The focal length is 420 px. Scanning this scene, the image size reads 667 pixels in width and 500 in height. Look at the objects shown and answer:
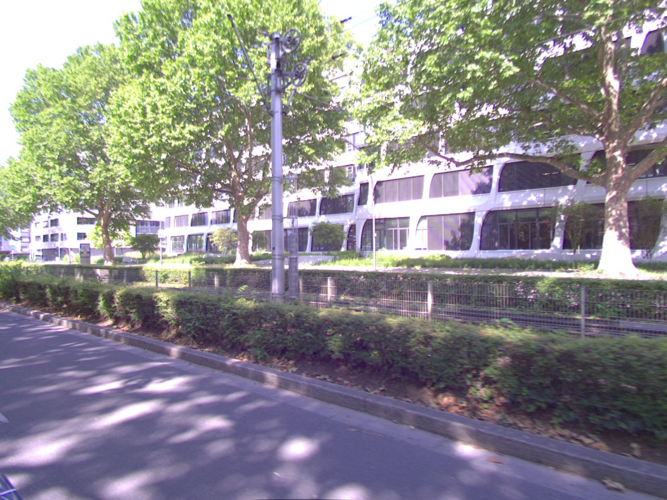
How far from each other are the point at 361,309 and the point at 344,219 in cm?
3957

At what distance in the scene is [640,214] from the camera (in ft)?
79.6

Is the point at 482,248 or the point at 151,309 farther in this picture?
the point at 482,248

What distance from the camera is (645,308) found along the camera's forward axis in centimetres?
893

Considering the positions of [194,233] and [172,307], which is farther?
[194,233]

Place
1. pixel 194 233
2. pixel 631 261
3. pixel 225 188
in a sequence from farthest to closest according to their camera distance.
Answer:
pixel 194 233, pixel 225 188, pixel 631 261

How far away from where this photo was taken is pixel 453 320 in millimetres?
8958

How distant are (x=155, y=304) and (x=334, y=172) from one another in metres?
26.2

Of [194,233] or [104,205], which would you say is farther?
[194,233]

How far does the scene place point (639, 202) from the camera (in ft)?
78.7

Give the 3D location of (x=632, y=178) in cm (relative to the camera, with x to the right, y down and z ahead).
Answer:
(1306, -306, 1926)

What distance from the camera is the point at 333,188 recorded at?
3296 centimetres

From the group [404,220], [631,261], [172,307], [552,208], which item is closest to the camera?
[172,307]

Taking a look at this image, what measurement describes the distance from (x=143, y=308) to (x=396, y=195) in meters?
33.1

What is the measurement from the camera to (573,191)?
3033 cm

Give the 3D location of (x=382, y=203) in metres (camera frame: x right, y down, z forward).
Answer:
(4.63, -4.22, 39.78)

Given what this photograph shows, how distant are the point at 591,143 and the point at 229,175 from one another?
26.5 m

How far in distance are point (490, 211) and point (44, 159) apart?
45.0 metres

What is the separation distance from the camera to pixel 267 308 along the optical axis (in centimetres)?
1065

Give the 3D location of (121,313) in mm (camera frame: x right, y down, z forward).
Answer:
(-4417, 1293, 8369)

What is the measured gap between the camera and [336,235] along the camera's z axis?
123ft

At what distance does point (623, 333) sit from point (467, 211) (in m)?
29.0

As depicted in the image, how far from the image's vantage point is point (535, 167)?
105 ft
